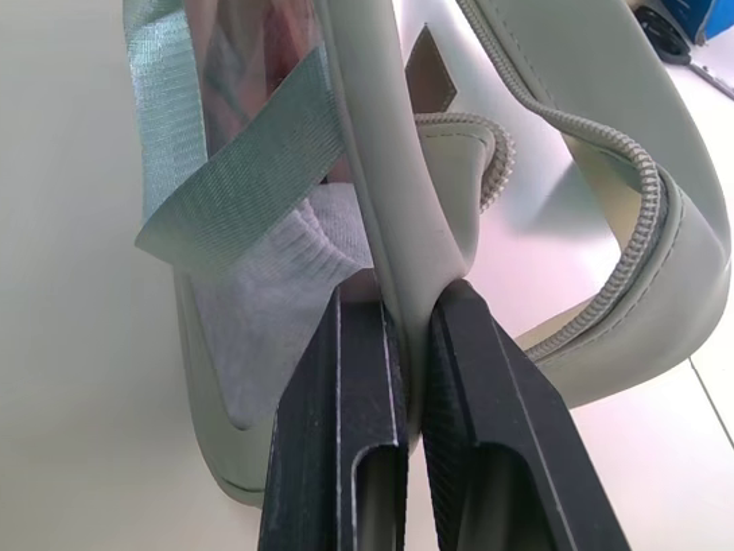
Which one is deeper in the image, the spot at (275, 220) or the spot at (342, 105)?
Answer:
spot at (275, 220)
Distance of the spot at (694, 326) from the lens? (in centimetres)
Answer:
11.3
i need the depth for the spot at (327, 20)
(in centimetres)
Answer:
7.6
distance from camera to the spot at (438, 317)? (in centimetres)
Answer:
7.5
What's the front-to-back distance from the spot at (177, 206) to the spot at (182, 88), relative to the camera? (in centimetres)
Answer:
3.1
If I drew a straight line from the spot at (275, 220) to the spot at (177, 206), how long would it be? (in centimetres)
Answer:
2.5
